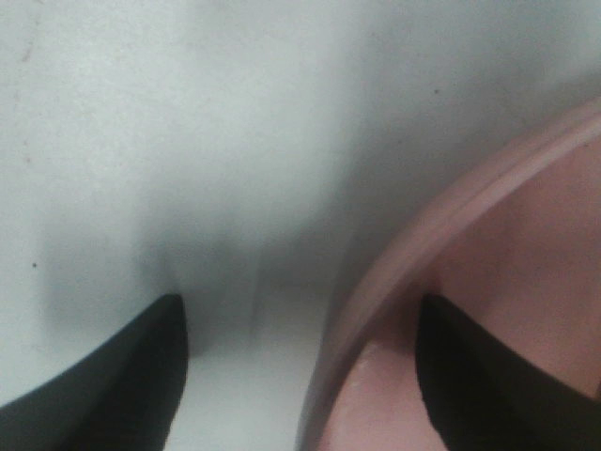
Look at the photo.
Along the camera's viewing axis, the spot at <65, 25> is 0.10 m out.
The camera sees the pink plate at pixel <470, 188> at a depth of 0.12 m.
The distance from the camera to the spot at <350, 362> comes out to 0.12 m.
Between the pink plate at pixel <470, 188> and the spot at <350, 362>, the distance is 0.05 m.
Between the spot at <477, 392> and the spot at <559, 161>, the greater distance from the camera belongs to the spot at <559, 161>.
In camera coordinates, the spot at <381, 411> has a depth of 0.13 m.
Seen from the camera, the spot at <252, 412> lies at a depth of 0.13 m.
From the viewpoint of this photo, the spot at <280, 160> is 0.11 m away.
